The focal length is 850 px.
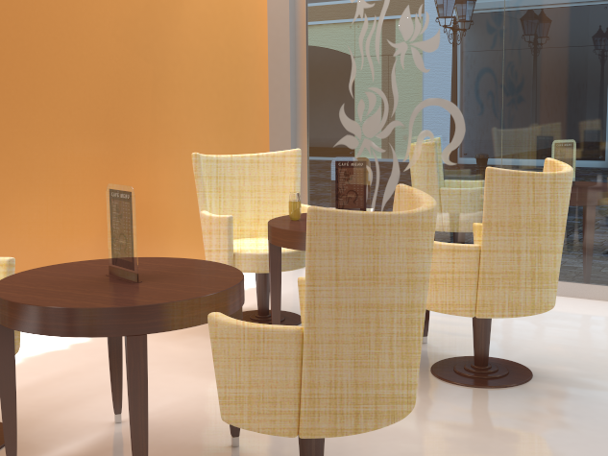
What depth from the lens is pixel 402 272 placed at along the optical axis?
2.40 m

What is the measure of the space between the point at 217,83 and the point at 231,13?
20.8 inches

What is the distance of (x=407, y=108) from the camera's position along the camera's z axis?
6.12 meters

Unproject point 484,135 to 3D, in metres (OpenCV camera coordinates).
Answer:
(1.24, -0.63, 5.85)

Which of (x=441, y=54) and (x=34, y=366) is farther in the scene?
(x=441, y=54)

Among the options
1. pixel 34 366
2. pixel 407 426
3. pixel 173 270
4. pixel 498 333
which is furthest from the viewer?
pixel 498 333

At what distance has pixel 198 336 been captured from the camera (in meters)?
4.80

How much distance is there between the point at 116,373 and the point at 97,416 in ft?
0.84

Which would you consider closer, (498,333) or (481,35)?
(498,333)

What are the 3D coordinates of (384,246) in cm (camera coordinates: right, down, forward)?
(22, 5, 233)

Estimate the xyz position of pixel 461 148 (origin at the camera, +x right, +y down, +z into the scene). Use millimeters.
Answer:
(1098, -556, 5952)

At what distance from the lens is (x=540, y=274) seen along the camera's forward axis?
12.3 feet

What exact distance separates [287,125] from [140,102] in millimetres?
1485

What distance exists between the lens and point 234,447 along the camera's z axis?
3234mm

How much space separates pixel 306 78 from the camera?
6524 mm

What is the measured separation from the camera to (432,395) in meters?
3.80

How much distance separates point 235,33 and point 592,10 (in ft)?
8.07

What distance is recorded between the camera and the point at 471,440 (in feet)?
10.8

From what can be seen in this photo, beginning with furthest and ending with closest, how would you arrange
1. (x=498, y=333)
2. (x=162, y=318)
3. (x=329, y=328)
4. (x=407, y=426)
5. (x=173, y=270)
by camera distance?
(x=498, y=333) > (x=407, y=426) > (x=173, y=270) > (x=162, y=318) > (x=329, y=328)

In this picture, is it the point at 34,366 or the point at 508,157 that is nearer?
the point at 34,366

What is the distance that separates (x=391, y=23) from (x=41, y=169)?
275 centimetres

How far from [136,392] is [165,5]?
3.52 metres

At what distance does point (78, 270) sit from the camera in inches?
126
